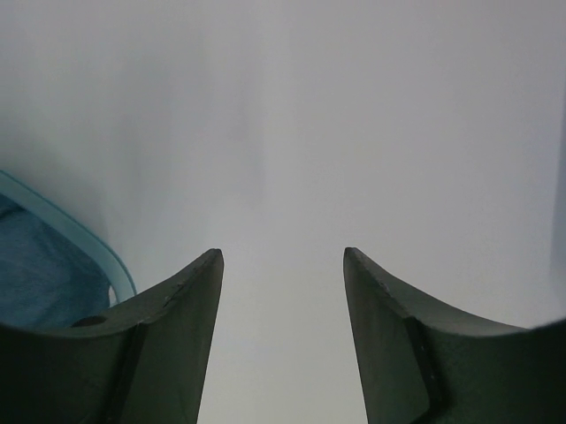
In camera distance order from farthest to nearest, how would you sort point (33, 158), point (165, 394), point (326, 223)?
1. point (326, 223)
2. point (33, 158)
3. point (165, 394)

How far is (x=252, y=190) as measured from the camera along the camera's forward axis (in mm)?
327

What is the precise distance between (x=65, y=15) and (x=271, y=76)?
0.172 metres

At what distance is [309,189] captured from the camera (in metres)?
0.340

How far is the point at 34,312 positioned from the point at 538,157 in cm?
52.8

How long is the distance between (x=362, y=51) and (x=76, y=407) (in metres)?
0.355

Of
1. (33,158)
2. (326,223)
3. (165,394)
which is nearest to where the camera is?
(165,394)

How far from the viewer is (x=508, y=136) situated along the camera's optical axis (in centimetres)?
38.8

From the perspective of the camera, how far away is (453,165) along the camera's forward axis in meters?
0.375

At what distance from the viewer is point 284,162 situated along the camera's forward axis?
0.330m

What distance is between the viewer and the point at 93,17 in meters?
0.277

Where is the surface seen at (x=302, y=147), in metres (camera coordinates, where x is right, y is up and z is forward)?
(0.016, 0.065, 0.332)

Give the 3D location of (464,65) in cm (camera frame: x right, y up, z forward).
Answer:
(18.9, 15.8, 36.3)

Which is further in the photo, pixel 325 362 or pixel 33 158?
pixel 325 362

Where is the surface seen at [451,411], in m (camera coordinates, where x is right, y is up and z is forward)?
(0.029, -0.035, 0.060)

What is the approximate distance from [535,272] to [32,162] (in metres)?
0.551

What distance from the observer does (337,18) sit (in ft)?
1.064

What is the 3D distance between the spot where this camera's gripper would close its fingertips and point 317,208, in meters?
0.199

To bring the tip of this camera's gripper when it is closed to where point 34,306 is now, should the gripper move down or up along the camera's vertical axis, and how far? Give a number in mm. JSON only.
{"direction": "down", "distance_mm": 52}

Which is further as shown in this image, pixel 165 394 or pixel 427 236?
pixel 427 236

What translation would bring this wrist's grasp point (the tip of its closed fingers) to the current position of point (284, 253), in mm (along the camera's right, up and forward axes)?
(0, -20, 194)

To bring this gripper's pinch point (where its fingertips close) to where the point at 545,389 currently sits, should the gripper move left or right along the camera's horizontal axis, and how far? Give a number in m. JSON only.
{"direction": "right", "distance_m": 0.032}

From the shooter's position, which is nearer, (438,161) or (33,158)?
(33,158)

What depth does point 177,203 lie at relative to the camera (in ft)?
1.026

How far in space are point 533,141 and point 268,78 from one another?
1.040 feet

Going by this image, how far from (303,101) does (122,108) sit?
0.527 ft

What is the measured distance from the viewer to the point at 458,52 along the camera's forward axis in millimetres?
359
